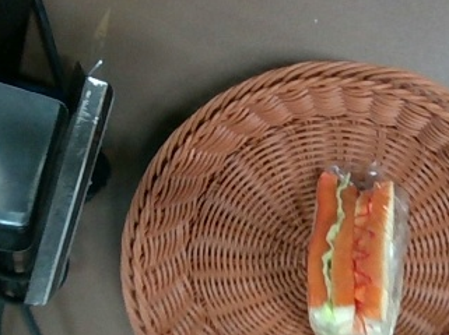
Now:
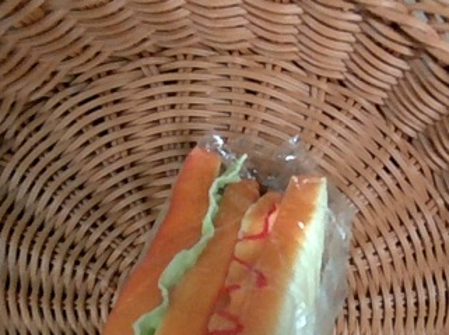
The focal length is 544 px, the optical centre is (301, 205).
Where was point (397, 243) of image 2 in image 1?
[433, 210]
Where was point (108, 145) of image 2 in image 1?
[271, 174]
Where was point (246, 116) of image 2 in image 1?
[345, 151]
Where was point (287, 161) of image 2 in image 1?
[372, 175]
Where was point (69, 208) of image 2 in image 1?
[252, 209]
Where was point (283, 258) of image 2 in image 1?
[380, 224]
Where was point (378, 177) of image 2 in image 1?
[419, 176]
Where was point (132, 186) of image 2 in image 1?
[285, 194]
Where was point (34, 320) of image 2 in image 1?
[236, 272]
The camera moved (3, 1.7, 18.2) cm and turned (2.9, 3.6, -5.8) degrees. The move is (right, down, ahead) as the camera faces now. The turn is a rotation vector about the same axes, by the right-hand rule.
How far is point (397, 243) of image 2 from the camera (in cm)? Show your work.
In image 1: (433, 210)
Lens distortion: small
Without the rotation = (433, 210) rotated by (-2.9, -3.6, 5.8) degrees = (395, 249)
Shift in y = 249 - 243 = 6 px, too small to triangulate
Depth ≈ 22.3 cm
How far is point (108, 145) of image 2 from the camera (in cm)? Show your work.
In image 1: (271, 174)
Lens distortion: small
Without the rotation = (271, 174) rotated by (-2.9, -3.6, 5.8) degrees = (239, 197)
Shift in x = 239 - 108 = 131 px
Pixels from centre = 239 - 301 = -62 px
Depth = (focal length * move right - pixels from centre * move ahead) / shift = (544 * 3 - (-62) * 18.2) / 131 = (1632 - (-1128.4)) / 131 = 2760.4 / 131 = 21.1 cm
